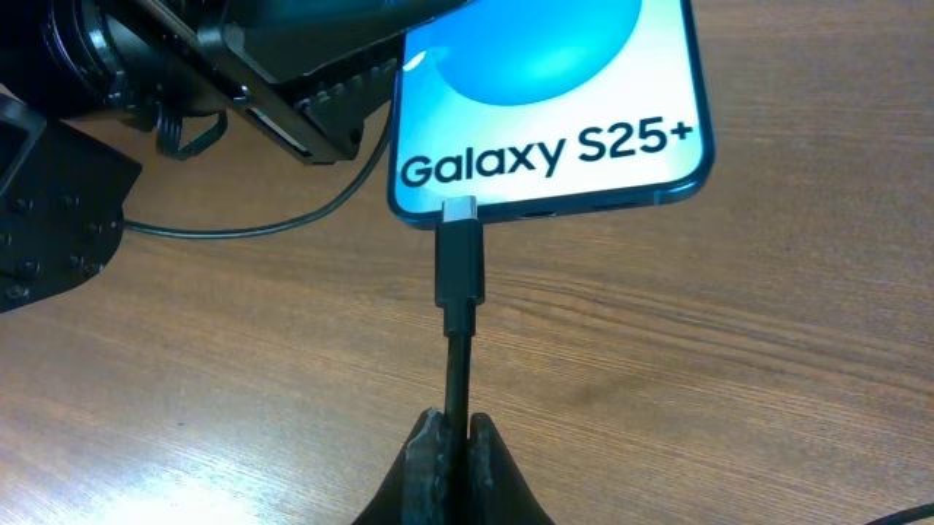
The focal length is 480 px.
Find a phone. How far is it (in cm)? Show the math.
Location: (552, 111)
Endpoints: (394, 118), (705, 93)
Apparent size = √((705 - 394)² + (118 - 93)²) = 312 px
Physical size ≈ 7.6 cm
Distance = focal length · physical size / apparent size = 480 · 7.6 / 312 = 11.7 cm
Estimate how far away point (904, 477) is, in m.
0.271
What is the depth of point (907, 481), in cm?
26.9
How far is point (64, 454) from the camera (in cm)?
45.0
